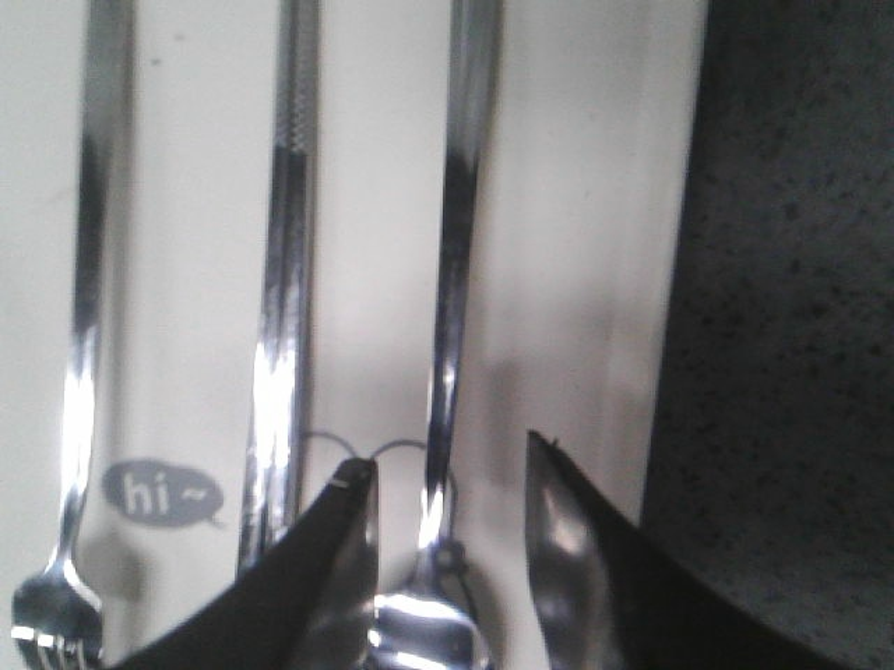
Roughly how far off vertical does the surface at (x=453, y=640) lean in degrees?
75
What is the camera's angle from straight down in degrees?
12
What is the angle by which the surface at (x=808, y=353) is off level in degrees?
0
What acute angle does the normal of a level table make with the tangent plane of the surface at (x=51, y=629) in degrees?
87
